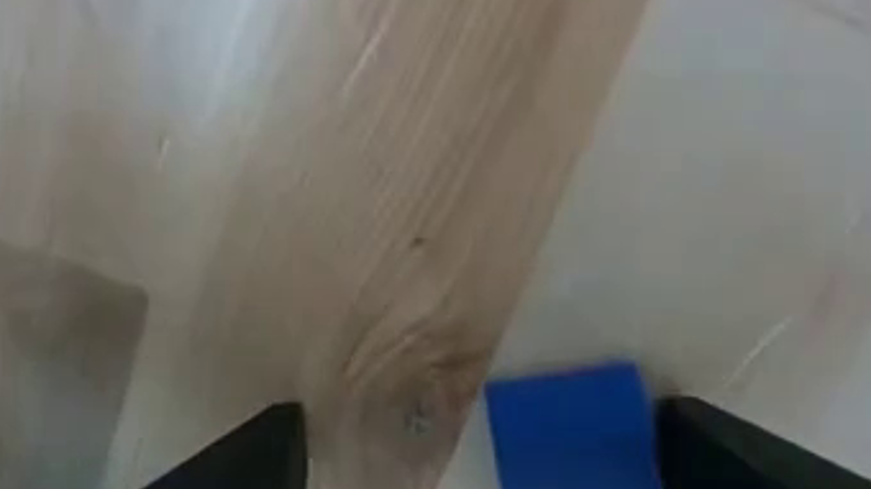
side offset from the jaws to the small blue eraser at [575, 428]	Right by 11 mm
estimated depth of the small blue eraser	102 mm
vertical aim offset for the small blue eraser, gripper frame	Up by 5 mm
